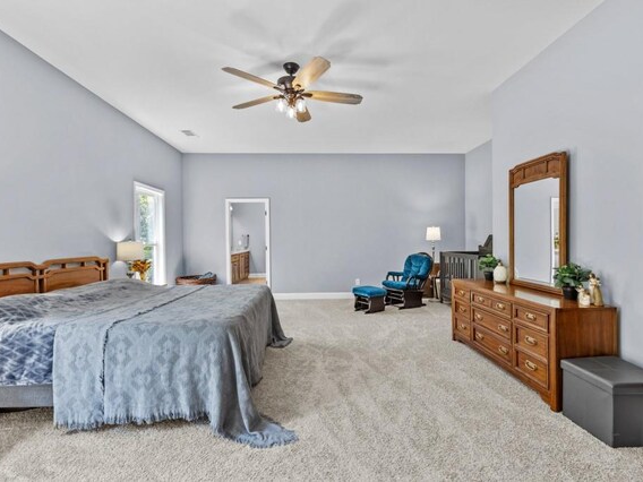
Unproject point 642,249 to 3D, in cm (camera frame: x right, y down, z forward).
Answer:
(206, 5, 220)

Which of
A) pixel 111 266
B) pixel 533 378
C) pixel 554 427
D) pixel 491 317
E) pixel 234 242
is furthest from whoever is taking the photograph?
pixel 234 242

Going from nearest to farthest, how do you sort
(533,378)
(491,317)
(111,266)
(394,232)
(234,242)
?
(533,378) < (491,317) < (111,266) < (394,232) < (234,242)

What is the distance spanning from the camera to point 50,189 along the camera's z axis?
3313mm

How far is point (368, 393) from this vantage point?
269 cm

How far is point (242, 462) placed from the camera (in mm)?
1889

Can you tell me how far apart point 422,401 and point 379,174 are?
17.0 feet

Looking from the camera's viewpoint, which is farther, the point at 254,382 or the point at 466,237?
the point at 466,237

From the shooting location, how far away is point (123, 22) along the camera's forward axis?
105 inches

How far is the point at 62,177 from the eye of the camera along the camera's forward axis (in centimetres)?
348

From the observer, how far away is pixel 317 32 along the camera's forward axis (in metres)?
2.81

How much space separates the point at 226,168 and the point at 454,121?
4.30 m

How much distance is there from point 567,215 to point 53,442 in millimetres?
4040

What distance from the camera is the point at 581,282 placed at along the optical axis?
8.56 feet

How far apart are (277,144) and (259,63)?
292 centimetres

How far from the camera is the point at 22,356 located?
2212 millimetres

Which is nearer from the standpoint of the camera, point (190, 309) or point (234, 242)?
point (190, 309)

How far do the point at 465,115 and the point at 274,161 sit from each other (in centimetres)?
365

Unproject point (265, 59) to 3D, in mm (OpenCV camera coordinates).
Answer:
(-530, -1723, 3252)

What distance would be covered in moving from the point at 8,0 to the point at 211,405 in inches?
123

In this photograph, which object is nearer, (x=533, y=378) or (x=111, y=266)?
(x=533, y=378)

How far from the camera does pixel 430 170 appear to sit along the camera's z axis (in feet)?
23.3

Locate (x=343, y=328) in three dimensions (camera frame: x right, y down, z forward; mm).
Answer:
(298, 1176, 4602)
